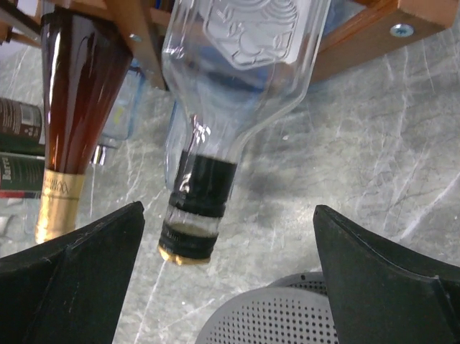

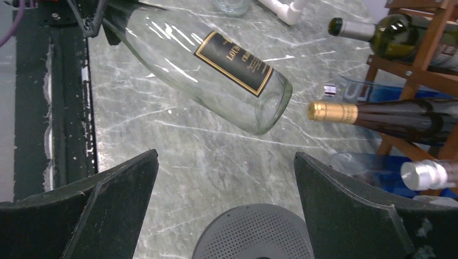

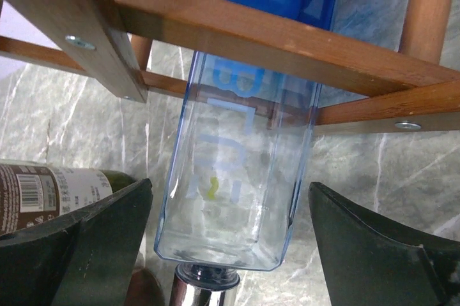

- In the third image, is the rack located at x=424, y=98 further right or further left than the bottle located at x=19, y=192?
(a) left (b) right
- b
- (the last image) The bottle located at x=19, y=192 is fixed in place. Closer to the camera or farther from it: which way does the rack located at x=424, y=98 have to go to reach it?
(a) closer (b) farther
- b
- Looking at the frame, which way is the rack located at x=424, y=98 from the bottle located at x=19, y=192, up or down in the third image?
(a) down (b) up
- b
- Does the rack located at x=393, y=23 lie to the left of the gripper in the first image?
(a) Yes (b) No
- b
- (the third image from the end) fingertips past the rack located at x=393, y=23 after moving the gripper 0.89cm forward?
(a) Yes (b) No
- b
